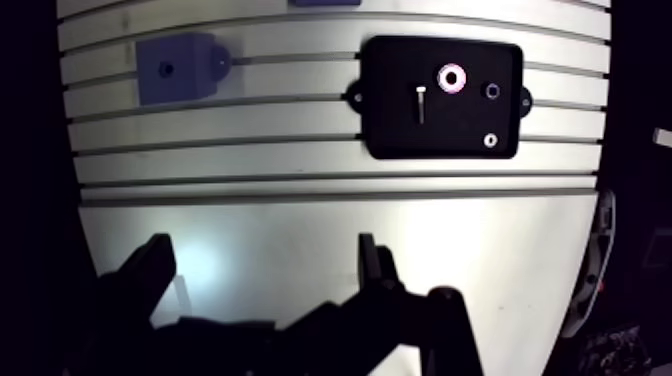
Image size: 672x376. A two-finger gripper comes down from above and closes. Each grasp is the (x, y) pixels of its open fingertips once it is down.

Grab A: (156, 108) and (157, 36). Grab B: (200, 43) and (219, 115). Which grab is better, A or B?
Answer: A

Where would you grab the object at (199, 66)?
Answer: [[182, 30], [188, 106]]

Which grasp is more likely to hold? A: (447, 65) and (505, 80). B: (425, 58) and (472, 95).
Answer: B

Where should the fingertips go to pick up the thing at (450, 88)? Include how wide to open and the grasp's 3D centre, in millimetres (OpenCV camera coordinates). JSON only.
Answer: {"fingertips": [[447, 100], [449, 55]], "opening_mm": 57, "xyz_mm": [143, -148, 438]}

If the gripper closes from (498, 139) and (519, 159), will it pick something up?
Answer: Yes

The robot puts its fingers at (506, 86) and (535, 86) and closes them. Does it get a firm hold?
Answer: Yes

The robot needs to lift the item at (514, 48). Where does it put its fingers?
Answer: [[445, 28], [445, 51]]

